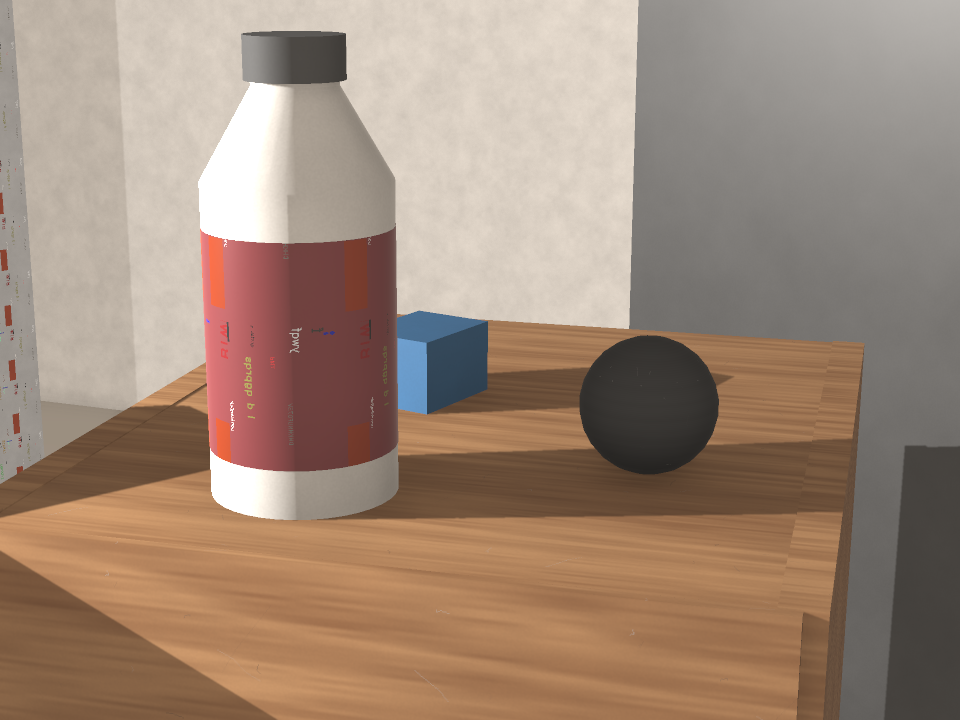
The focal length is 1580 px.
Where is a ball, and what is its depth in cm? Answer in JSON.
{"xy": [649, 404], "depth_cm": 47.9}
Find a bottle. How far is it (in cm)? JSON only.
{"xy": [299, 292], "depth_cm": 44.5}
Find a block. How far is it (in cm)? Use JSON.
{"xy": [440, 360], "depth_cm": 56.8}
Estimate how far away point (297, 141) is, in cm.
44.2
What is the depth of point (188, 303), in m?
4.17
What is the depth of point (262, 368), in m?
0.45
